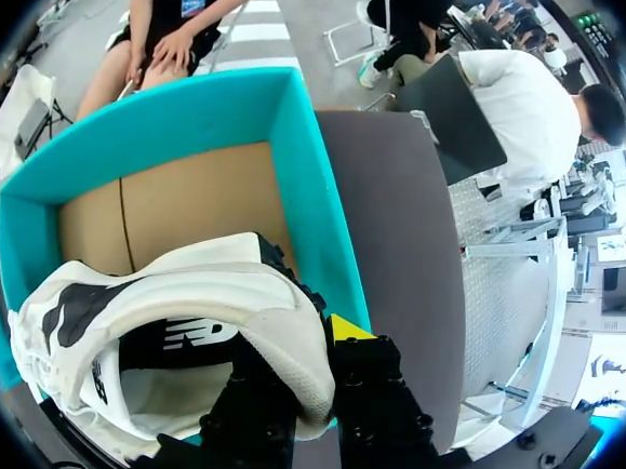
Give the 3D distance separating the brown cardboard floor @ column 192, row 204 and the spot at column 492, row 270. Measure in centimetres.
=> About 228.0 cm.
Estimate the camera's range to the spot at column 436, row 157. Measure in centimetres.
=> About 38.5 cm.
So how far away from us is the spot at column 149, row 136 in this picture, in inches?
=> About 6.6 in.
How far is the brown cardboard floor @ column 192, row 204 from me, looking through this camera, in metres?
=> About 0.244 m.
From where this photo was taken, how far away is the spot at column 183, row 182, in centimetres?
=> About 24.1 cm.
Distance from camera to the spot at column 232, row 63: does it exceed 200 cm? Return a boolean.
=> False
